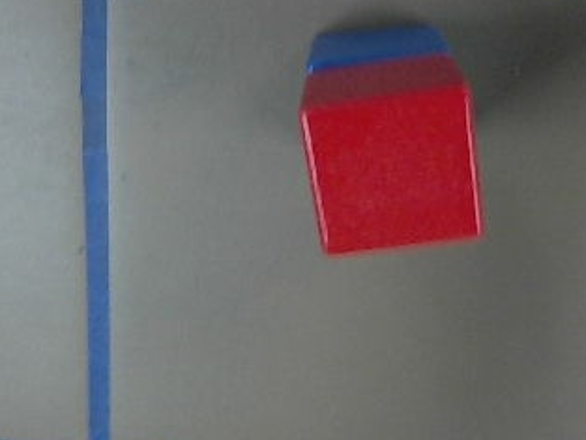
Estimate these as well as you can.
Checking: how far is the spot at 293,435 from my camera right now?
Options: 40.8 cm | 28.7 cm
40.8 cm
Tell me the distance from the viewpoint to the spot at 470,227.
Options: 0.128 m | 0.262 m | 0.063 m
0.262 m
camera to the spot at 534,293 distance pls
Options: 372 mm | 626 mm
372 mm
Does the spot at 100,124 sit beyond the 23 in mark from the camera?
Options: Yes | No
No
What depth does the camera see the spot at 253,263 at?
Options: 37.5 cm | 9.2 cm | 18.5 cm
37.5 cm
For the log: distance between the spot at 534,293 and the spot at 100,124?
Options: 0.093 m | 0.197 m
0.197 m
